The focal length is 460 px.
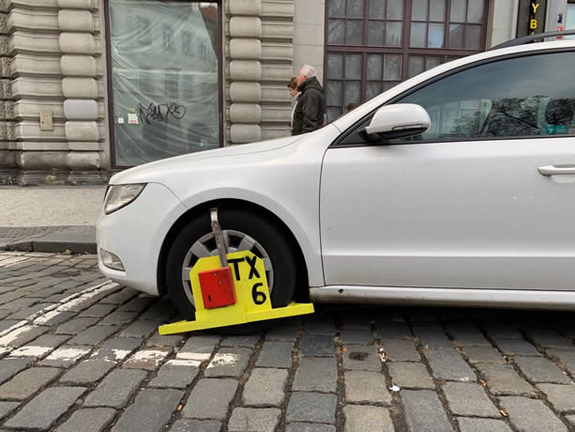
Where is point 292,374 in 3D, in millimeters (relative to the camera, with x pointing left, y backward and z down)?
(-23, -2221, 768)

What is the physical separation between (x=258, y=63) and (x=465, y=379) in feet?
26.7

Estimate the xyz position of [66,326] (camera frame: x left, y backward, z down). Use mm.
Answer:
(1373, -2829, 684)

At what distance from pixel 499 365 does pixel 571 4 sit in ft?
38.0

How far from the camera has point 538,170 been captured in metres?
2.36

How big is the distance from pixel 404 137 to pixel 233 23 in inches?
298

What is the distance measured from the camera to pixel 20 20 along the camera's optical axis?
28.4 feet

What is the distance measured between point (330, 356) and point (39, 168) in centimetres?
880

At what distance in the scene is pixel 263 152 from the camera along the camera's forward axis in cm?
269

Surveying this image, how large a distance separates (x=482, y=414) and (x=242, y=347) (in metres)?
1.25

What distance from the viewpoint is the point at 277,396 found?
201 centimetres

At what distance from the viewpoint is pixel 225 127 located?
9665 mm

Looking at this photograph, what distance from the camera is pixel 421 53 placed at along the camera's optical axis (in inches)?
397

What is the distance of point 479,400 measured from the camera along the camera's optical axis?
6.55ft

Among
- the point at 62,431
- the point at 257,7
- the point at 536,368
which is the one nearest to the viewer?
the point at 62,431

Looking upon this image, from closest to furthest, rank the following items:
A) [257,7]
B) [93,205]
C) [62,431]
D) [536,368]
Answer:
[62,431] < [536,368] < [93,205] < [257,7]

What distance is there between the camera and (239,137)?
9.49 meters

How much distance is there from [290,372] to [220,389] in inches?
14.1

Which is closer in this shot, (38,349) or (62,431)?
(62,431)

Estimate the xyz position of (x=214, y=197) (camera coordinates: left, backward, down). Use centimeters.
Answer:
(41, -259, -10)

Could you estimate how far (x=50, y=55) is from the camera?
29.6ft

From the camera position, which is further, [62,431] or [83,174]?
[83,174]

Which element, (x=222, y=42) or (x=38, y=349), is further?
(x=222, y=42)
